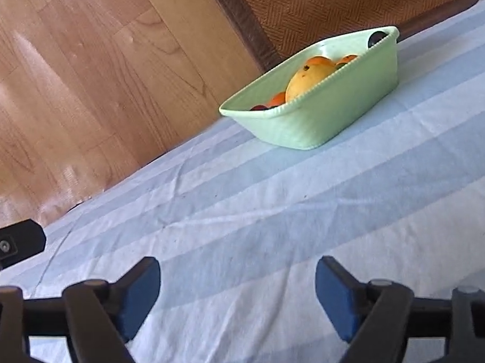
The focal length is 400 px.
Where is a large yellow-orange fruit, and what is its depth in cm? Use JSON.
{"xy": [308, 75], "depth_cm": 35.1}
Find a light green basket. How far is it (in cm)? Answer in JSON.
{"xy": [323, 111], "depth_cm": 33.6}
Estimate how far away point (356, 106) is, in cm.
35.3
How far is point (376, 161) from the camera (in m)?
0.286
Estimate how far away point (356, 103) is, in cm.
35.1
